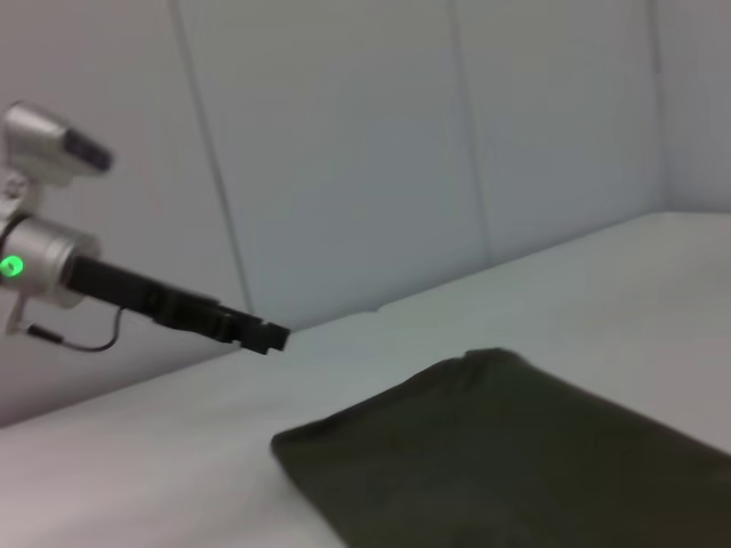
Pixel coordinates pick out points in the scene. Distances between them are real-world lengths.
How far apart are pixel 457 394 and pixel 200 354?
38.8cm

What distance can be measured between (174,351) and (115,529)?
363mm

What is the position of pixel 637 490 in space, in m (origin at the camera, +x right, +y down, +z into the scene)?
(0.165, 0.133, 0.435)

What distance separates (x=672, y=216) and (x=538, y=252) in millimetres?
252

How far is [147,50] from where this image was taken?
2.587ft

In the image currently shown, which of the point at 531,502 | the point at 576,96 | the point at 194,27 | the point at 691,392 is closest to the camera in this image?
the point at 531,502

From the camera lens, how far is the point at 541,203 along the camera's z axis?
3.566 feet

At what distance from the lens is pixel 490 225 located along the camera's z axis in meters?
1.047

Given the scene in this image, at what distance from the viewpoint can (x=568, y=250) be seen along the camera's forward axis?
106.4 cm

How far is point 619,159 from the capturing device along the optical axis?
1.147 meters

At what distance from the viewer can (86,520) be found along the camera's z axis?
0.527 m

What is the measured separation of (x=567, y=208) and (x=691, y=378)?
573mm

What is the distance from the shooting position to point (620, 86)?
1.125 meters

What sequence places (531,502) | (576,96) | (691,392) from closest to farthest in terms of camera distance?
1. (531,502)
2. (691,392)
3. (576,96)

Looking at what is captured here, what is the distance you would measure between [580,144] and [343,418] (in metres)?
0.703

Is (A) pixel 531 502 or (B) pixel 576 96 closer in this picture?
(A) pixel 531 502

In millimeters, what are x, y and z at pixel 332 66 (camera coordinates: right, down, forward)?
(-50, -271, 897)

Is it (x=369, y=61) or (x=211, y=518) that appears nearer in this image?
(x=211, y=518)

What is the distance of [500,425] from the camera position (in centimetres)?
54.6

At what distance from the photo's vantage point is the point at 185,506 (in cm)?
51.8

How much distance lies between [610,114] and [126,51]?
74.4 cm

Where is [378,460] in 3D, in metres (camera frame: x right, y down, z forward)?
(0.005, 0.139, 0.525)

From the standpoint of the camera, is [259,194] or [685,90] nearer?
[259,194]
